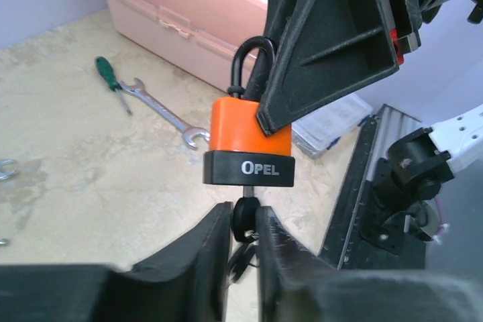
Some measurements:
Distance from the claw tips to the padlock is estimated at 3.0 centimeters.
